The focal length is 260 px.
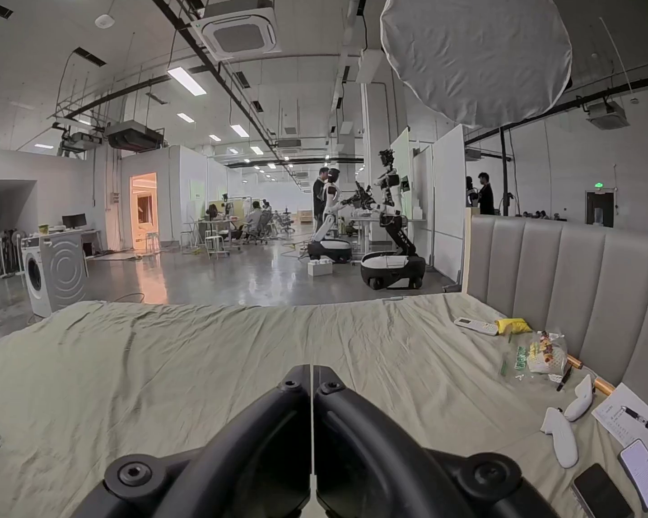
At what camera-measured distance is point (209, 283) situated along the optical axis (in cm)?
328.5

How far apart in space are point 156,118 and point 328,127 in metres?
5.176

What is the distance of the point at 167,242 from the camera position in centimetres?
633.7

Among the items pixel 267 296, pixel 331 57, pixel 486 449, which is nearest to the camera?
pixel 486 449

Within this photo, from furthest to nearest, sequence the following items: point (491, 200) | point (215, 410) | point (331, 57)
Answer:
point (331, 57), point (491, 200), point (215, 410)

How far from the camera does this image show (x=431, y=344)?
25.88 inches

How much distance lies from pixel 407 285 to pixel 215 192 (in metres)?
6.499

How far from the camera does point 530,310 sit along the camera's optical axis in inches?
25.09

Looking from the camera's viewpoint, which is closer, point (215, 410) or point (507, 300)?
point (215, 410)

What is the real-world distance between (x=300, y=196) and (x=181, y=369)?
6909mm

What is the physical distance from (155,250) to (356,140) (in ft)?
21.185

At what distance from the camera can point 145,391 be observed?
1.407 feet

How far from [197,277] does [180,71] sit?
3492 mm

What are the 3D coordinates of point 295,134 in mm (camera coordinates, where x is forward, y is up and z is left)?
(7499, 3952, 892)

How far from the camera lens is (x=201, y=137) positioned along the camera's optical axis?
6828 mm

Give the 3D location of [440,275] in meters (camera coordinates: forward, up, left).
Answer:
(3.141, -0.209, -1.520)

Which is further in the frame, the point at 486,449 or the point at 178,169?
the point at 178,169

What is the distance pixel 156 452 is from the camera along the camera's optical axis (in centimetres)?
28.1

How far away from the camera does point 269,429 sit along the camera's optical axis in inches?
2.53

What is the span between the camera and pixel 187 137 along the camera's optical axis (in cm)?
661.5

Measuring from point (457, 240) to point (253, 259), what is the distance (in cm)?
356.1

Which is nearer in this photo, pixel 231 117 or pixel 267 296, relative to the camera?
pixel 267 296

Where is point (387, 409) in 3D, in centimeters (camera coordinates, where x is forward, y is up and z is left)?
(43.0, -29.0, -12.5)
